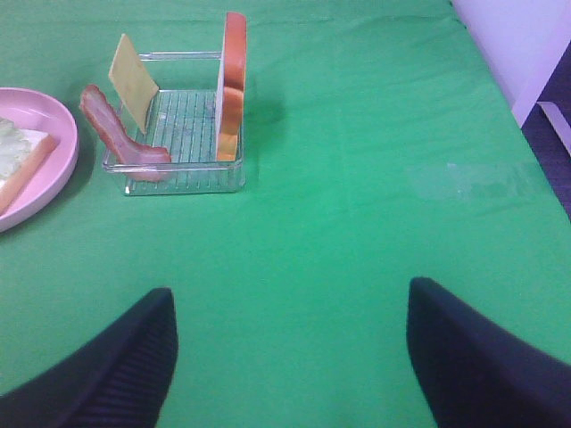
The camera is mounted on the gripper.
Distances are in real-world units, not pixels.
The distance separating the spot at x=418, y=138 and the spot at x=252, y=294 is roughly 27 centimeters.
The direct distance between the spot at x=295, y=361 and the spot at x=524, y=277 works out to 22 centimeters.
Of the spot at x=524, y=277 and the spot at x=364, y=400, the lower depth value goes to the spot at x=364, y=400.
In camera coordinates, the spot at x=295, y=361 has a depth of 36 centimeters.
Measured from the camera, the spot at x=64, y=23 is 65 centimeters away.
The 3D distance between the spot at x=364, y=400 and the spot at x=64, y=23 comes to 64 centimeters.
